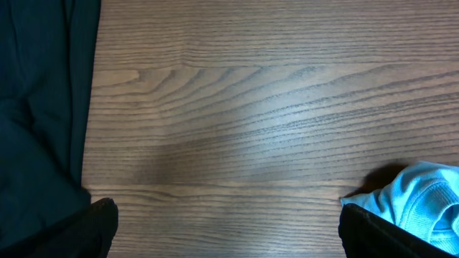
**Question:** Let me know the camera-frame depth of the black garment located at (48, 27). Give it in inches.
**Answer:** about 9.5 inches

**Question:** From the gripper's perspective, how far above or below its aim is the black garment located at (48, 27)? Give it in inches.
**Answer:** 2.4 inches up

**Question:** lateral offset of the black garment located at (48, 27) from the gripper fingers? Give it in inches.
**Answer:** 7.5 inches to the left

